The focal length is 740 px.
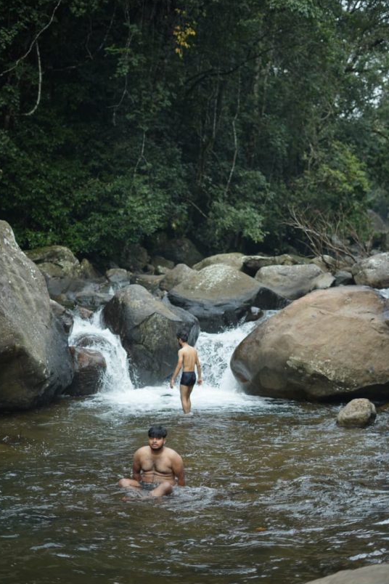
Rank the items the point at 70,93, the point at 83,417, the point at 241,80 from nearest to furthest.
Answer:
the point at 83,417, the point at 70,93, the point at 241,80

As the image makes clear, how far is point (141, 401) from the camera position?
1309 cm

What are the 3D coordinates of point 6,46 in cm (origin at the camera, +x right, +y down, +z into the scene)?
(-533, -693, 2105)

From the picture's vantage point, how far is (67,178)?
77.4 ft

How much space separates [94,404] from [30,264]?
269cm

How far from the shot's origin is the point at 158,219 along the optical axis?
995 inches

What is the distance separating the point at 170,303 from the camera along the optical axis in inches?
700

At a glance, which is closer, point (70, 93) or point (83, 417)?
point (83, 417)

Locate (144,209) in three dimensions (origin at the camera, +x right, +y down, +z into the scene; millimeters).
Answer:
(-1600, -2611, 23590)

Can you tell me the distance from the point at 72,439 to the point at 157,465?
8.89ft

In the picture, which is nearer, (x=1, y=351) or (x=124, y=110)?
(x=1, y=351)

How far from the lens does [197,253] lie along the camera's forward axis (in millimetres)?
28161

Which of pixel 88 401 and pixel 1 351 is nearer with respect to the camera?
pixel 1 351

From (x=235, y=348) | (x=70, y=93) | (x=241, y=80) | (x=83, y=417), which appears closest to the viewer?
(x=83, y=417)

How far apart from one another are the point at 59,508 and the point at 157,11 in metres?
20.0

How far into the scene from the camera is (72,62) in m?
24.4

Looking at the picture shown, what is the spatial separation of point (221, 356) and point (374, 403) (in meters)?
3.95

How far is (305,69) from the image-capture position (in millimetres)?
27138

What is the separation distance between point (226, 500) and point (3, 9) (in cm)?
1774

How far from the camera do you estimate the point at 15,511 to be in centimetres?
674

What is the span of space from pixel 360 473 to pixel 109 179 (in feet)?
58.3

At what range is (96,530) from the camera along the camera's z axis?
627 centimetres

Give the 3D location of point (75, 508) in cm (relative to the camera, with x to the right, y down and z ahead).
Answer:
(-111, 201, 688)
